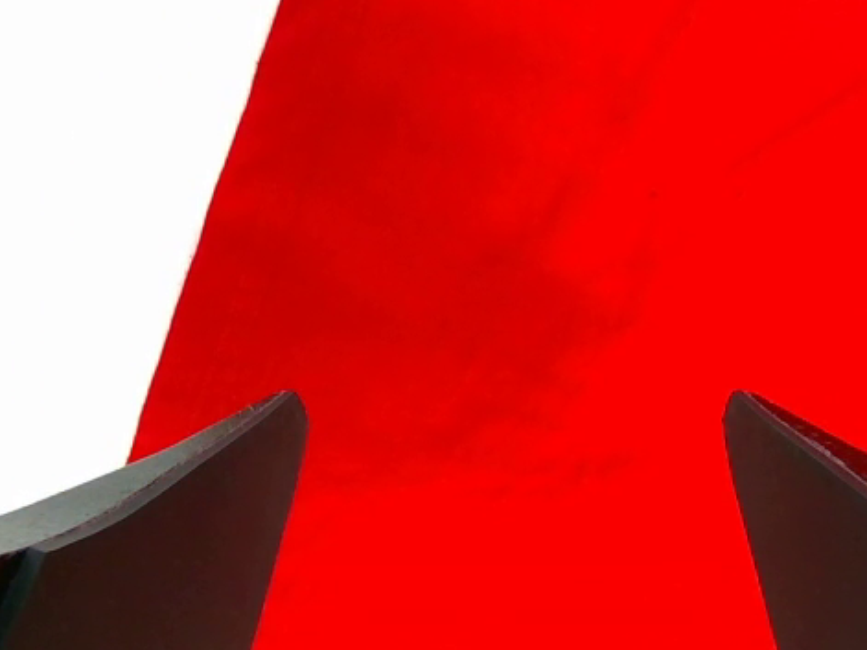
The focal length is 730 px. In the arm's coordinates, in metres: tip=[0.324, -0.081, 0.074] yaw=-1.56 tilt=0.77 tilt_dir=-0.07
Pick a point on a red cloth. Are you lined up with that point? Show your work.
Red cloth: pixel (602, 153)
Going straight down, the gripper lands at: (498, 359)
Error right in the picture ≈ 0.032 m
Error up in the picture ≈ 0.060 m
Picture right, in the arm's axes = (cos(yaw), sin(yaw)) = (cos(-1.56), sin(-1.56)) = (0.011, -1.000)
Picture up, in the arm's axes = (-sin(yaw), cos(yaw)) = (1.000, 0.011)
Move = error right · picture right + error up · picture up = 0.032 · (0.011, -1.000) + 0.060 · (1.000, 0.011) = (0.060, -0.031) m
New position = tip + move = (0.324, -0.081) + (0.060, -0.031) = (0.384, -0.112) m
Distance to move = √(0.060² + (-0.031)²) = 0.068 m
Lined up (within 0.02 m)? 0.068 ≥ 0.02, so no
